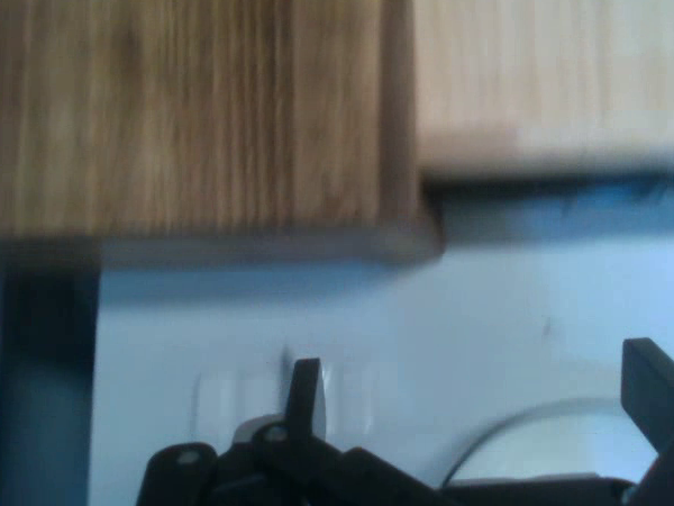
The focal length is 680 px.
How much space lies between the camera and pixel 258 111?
0.868 ft

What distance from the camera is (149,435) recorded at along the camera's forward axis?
1.323 feet

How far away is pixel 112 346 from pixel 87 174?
0.171m

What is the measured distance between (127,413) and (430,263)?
7.89 inches

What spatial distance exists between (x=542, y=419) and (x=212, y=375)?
0.181 meters

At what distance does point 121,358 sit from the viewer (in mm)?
415

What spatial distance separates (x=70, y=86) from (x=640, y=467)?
314 millimetres

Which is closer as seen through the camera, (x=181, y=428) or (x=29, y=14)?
(x=29, y=14)

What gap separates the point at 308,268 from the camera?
1.290 ft

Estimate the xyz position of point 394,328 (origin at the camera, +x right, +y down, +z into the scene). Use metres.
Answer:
(0.033, 0.043, 0.383)

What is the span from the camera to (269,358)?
0.394 metres

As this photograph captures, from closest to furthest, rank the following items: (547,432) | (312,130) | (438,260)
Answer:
(312,130), (547,432), (438,260)

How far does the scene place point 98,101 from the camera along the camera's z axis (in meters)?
0.278

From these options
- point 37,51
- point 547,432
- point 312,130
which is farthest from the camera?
point 547,432

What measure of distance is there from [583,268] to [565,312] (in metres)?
0.025

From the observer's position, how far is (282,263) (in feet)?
1.284

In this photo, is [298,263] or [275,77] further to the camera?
[298,263]

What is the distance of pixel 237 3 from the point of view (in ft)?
0.889

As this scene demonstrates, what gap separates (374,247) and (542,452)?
134 millimetres

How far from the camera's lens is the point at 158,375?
40.8cm

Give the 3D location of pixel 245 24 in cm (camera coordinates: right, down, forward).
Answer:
(-3.6, -9.0, 26.9)

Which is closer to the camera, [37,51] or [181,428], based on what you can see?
[37,51]

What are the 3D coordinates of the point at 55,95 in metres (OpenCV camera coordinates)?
(-0.115, -0.064, 0.281)
